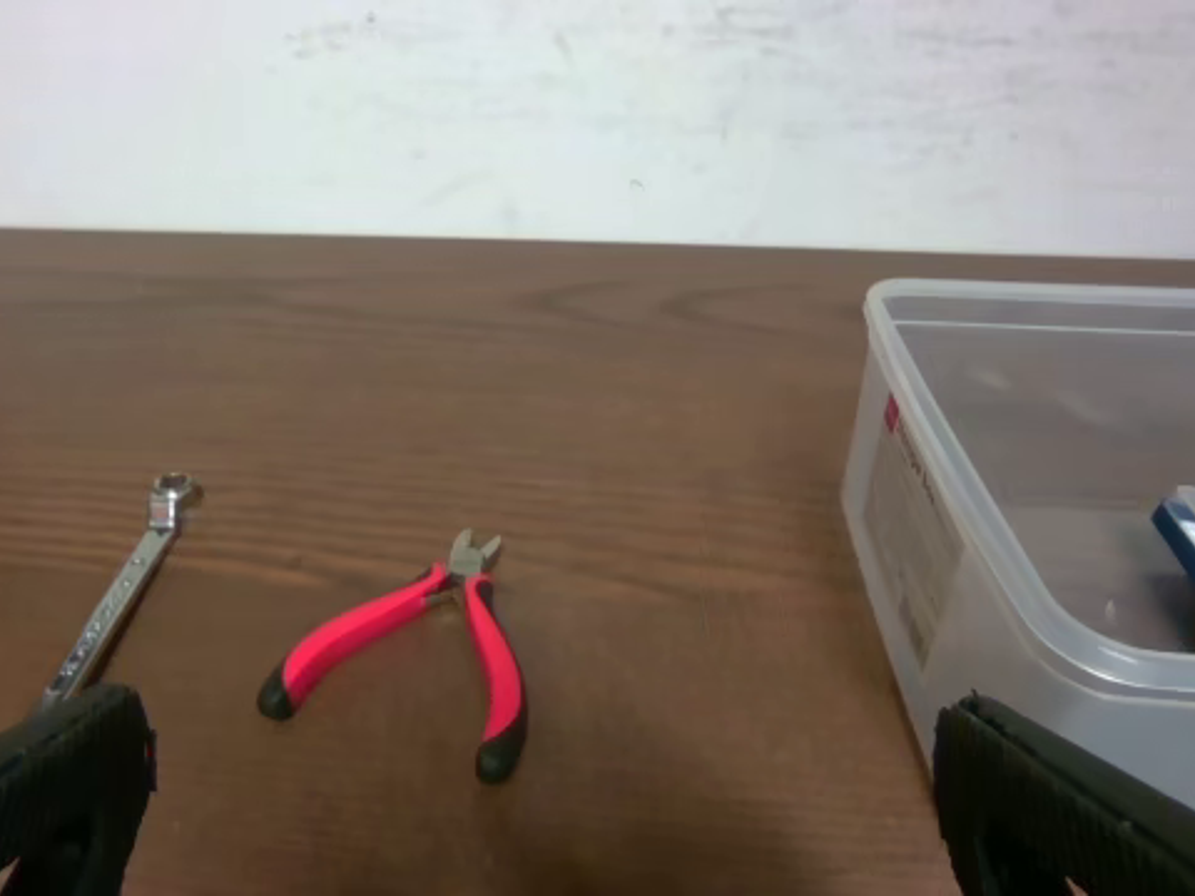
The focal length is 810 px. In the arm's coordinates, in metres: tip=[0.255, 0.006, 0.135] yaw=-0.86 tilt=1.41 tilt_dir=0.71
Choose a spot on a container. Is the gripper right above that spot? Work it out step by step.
Container: at (1069, 399)
Where the gripper would land: below the picture
Offset right in the picture ~ 0.210 m
Offset up in the picture ~ 0.218 m
Picture right, in the arm's axes = (cos(yaw), sin(yaw)) = (cos(-0.86), sin(-0.86)) = (0.652, -0.758)
Picture up, in the arm's axes = (-sin(yaw), cos(yaw)) = (0.758, 0.652)
Move = offset right * picture right + offset up * picture up = 0.210 * (0.652, -0.758) + 0.218 * (0.758, 0.652) = (0.302, -0.017) m
New position = tip + move = (0.255, 0.006) + (0.302, -0.017) = (0.557, -0.011) m
Length of the move = sqrt(0.302**2 + (-0.017)**2) = 0.302 m
Lined up (within 0.02 m)? 0.302 >= 0.02, so no
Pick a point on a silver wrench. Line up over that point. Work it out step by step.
Silver wrench: at (178, 494)
Where the gripper would land: below the picture
Offset right in the picture ~ -0.157 m
Offset up in the picture ~ 0.210 m
Picture right, in the arm's axes = (cos(yaw), sin(yaw)) = (cos(-0.86), sin(-0.86)) = (0.652, -0.758)
Picture up, in the arm's axes = (-sin(yaw), cos(yaw)) = (0.758, 0.652)
Move = offset right * picture right + offset up * picture up = -0.157 * (0.652, -0.758) + 0.210 * (0.758, 0.652) = (0.057, 0.256) m
New position = tip + move = (0.255, 0.006) + (0.057, 0.256) = (0.312, 0.262) m
Length of the move = sqrt(0.057**2 + 0.256**2) = 0.262 m
Lined up to begin with (within 0.02 m)? 0.262 >= 0.02, so no
